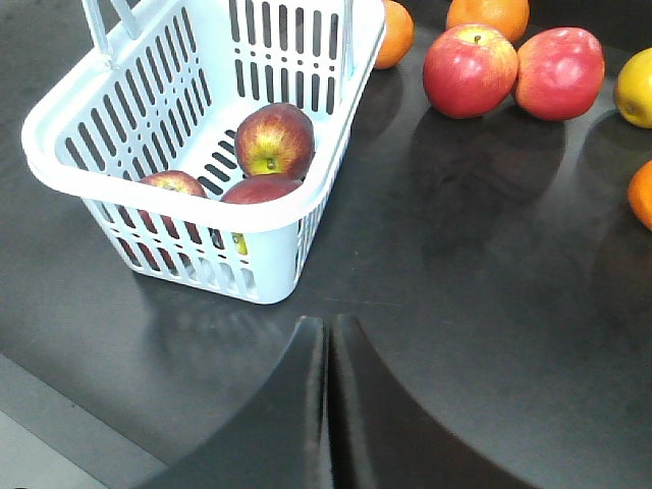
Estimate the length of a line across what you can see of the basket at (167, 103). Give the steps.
Physical span ≈ 19.8 cm
Edge pixels: (71, 70), (339, 164)
Span in the image = √((339 - 71)² + (164 - 70)²) = 284 px
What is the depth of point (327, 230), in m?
0.459
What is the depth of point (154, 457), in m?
0.338
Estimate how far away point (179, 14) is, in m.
0.436
